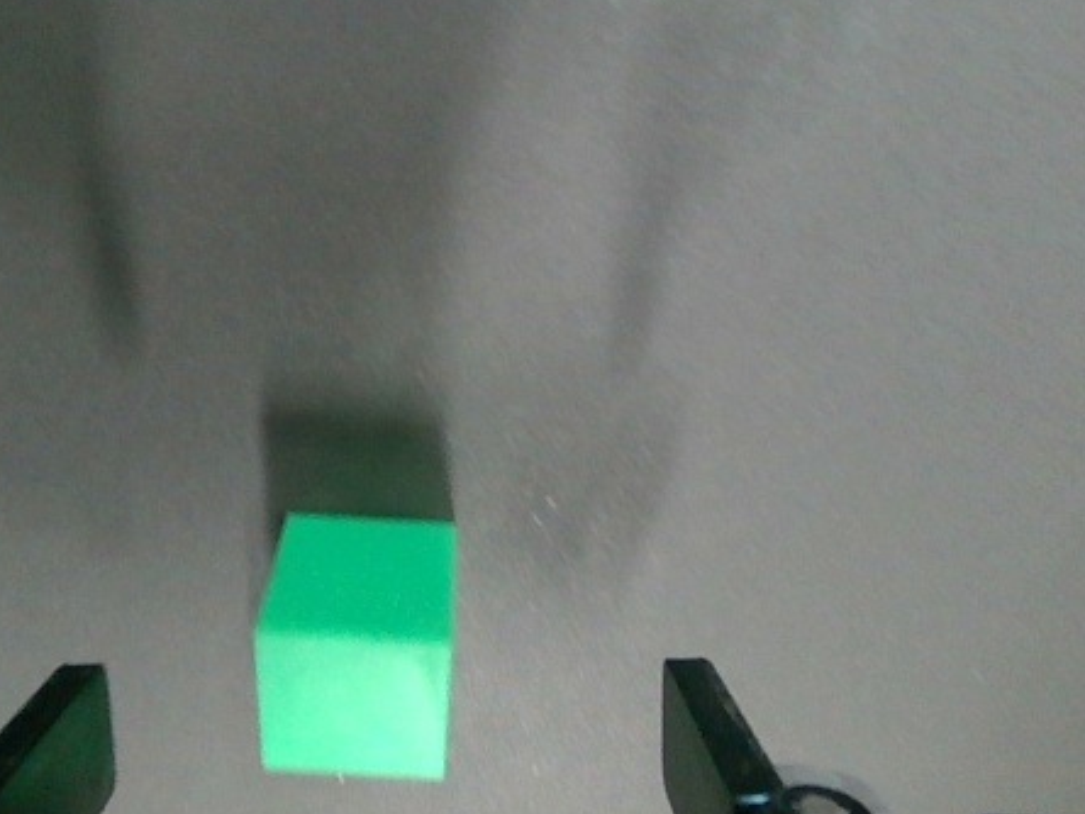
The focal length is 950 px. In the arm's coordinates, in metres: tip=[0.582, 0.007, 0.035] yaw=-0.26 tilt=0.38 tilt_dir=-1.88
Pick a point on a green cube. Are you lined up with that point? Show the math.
Green cube: pixel (362, 647)
Going straight down, the gripper lands at: (391, 701)
Gap right in the image ~ -0.004 m
Gap up in the image ~ 0.012 m
Image right, in the arm's axes = (cos(yaw), sin(yaw)) = (cos(-0.26), sin(-0.26)) = (0.966, -0.257)
Image up, in the arm's axes = (-sin(yaw), cos(yaw)) = (0.257, 0.966)
Move = gap right * image right + gap up * image up = -0.004 * (0.966, -0.257) + 0.012 * (0.257, 0.966) = (-0.001, 0.013) m
Target = tip + move = (0.582, 0.007) + (-0.001, 0.013) = (0.581, 0.020) m
Length of the move = sqrt((-0.001)**2 + 0.013**2) = 0.013 m
Lined up (within 0.02 m)? 0.013 < 0.02, so yes
